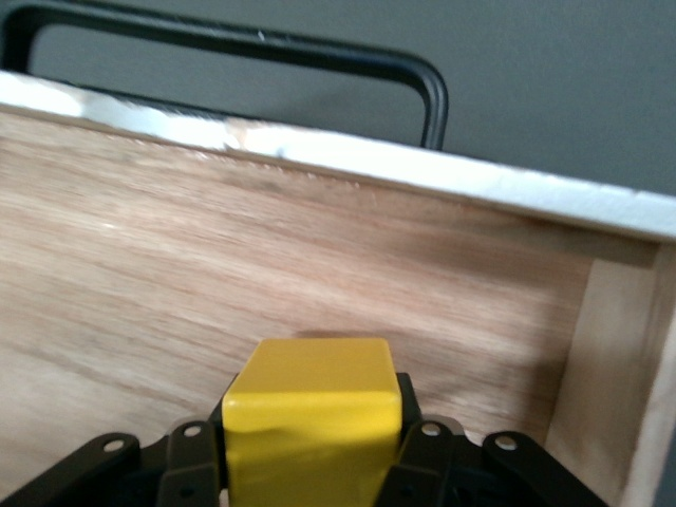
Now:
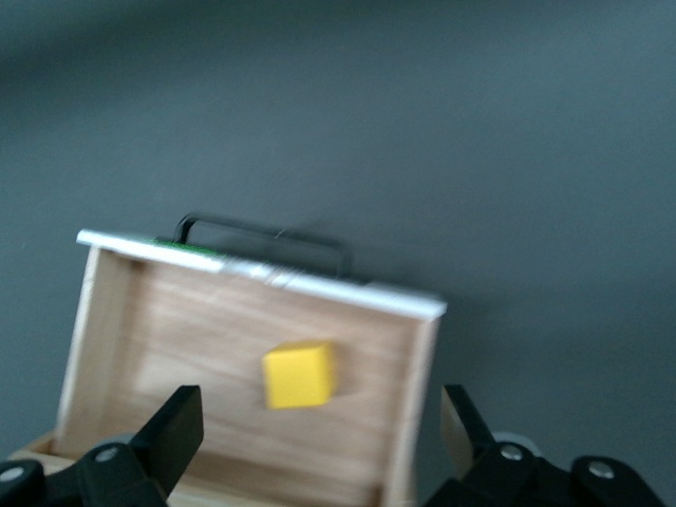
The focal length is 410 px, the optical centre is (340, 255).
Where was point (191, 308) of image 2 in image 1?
[64, 248]
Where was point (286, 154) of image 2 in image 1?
out of view
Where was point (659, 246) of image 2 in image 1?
out of view
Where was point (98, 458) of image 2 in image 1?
on the gripper
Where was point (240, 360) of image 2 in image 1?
[177, 363]
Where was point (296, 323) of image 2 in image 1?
[302, 280]
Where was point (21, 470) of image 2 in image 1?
on the gripper
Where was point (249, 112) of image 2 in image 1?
out of view
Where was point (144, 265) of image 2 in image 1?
out of view
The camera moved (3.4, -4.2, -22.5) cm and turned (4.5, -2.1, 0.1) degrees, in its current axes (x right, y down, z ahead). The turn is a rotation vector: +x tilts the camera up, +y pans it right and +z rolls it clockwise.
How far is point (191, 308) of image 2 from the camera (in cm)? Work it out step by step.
In image 1: (64, 248)
Lens distortion: small
Corrected for the turn = (64, 248) rotated by (-4.5, 2.1, -0.1) degrees = (85, 280)
Parallax in x = 85 - 191 = -106 px
Pixels from centre = 85 - 340 = -255 px
Depth = (focal length · move right - pixels from centre · move ahead) / parallax = (410 · 3.4 - (-255) · (-22.5)) / (-106) = (1394 - 5737.5) / (-106) = -4343.5 / (-106) = 41.0 cm
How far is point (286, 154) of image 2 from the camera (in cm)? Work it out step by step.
In image 1: out of view, so can't triangulate
Depth by eye ≈ 49.0 cm
